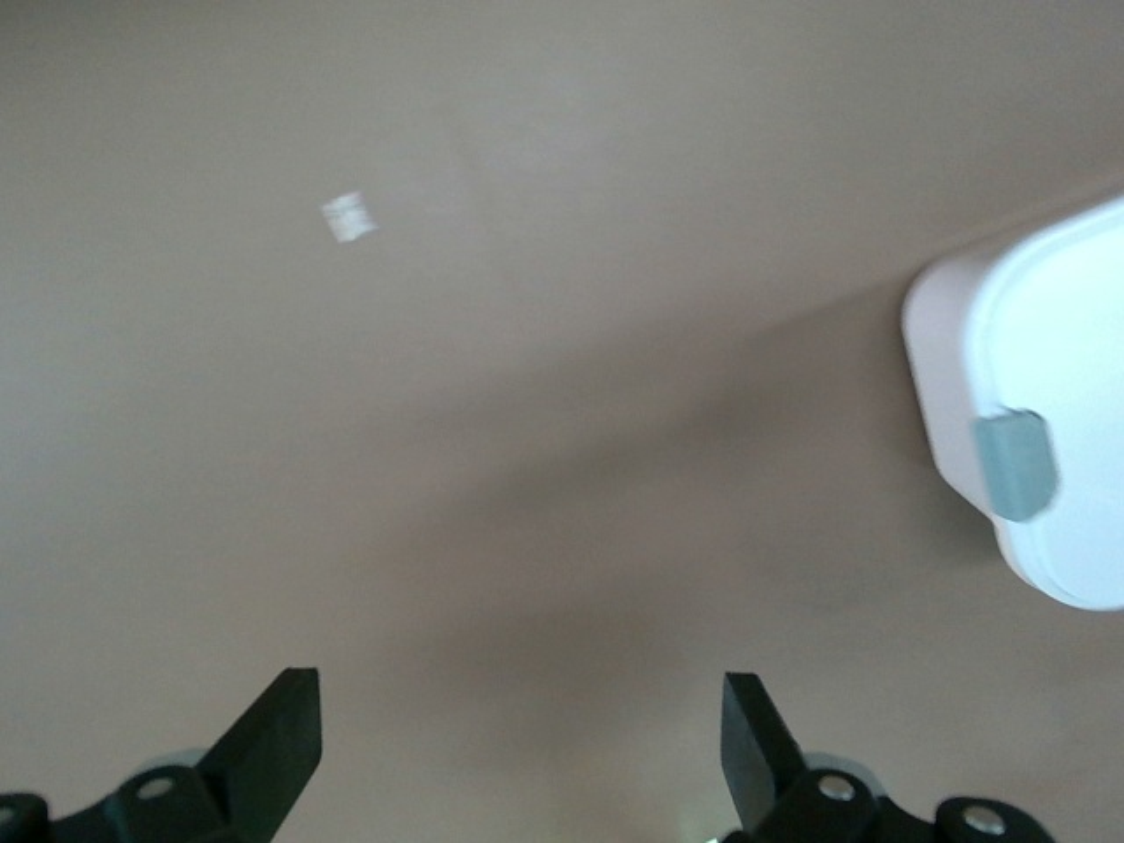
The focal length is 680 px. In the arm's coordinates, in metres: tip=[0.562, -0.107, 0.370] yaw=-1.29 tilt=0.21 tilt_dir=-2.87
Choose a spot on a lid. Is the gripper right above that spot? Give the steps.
Lid: at (1044, 355)
Where the gripper would land: (553, 370)
Error right in the picture ≈ 0.275 m
Error up in the picture ≈ 0.032 m
Picture right, in the arm's axes = (cos(yaw), sin(yaw)) = (cos(-1.29), sin(-1.29)) = (0.277, -0.961)
Picture up, in the arm's axes = (-sin(yaw), cos(yaw)) = (0.961, 0.277)
Move = error right × picture right + error up × picture up = 0.275 × (0.277, -0.961) + 0.032 × (0.961, 0.277) = (0.107, -0.255) m
New position = tip + move = (0.562, -0.107) + (0.107, -0.255) = (0.669, -0.362) m
Distance to move = √(0.107² + (-0.255)²) = 0.277 m
Lined up (within 0.02 m)? 0.277 ≥ 0.02, so no
